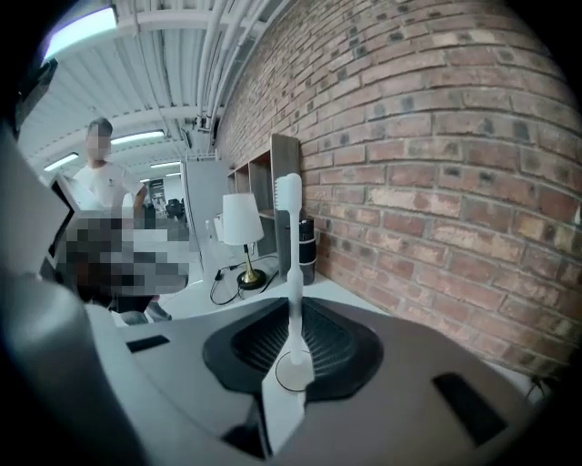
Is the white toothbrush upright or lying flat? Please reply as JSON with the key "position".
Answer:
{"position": "upright"}
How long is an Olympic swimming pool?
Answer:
50 metres
distance from camera to the spot at <363, 169>?
Answer:
343 mm
What's the range from the camera to the spot at <353, 178>?
Answer:
375 mm
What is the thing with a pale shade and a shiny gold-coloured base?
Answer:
It is a table lamp.
In terms of distance from the camera, does the toothbrush at <289, 273> exceed the spot at <318, 211>?
Answer:
No
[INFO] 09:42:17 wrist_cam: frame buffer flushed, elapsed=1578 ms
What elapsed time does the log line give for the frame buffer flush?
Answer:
The log line gives an elapsed time of 1578 ms.
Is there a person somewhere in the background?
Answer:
Yes, someone in a white T-shirt is on the left side of the background.
